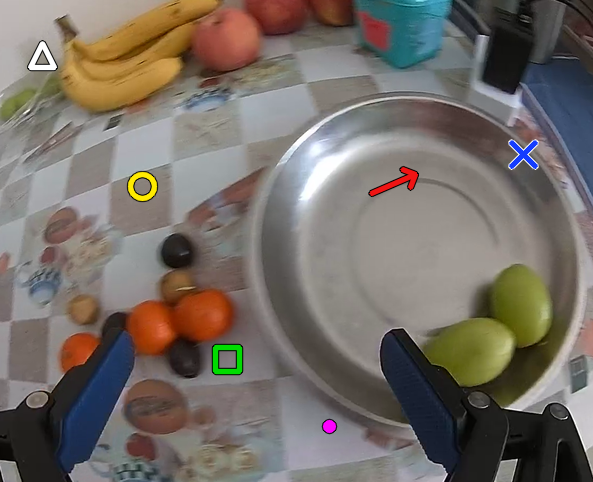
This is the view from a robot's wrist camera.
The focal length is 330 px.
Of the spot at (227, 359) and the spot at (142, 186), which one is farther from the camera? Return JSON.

{"answer": "spot at (142, 186)"}

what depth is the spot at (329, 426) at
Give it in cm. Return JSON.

{"answer_cm": 17}

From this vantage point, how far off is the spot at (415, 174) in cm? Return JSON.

{"answer_cm": 23}

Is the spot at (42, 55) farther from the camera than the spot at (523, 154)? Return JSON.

{"answer": true}

